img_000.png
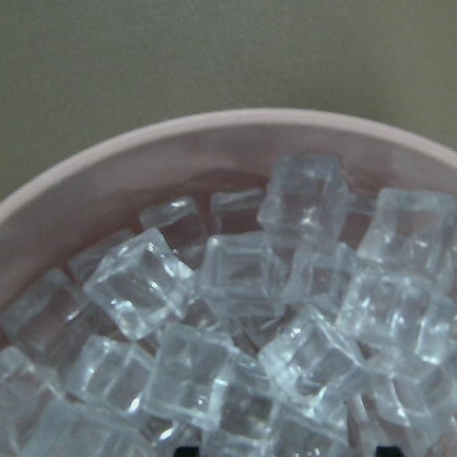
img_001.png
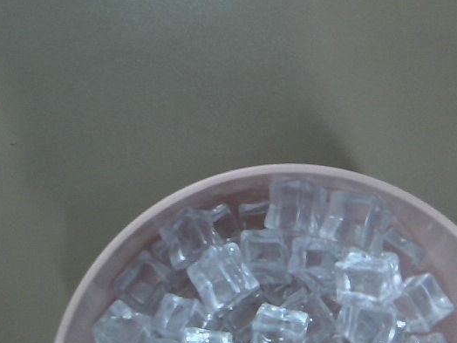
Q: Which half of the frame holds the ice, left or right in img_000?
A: left
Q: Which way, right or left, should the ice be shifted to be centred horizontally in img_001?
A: left
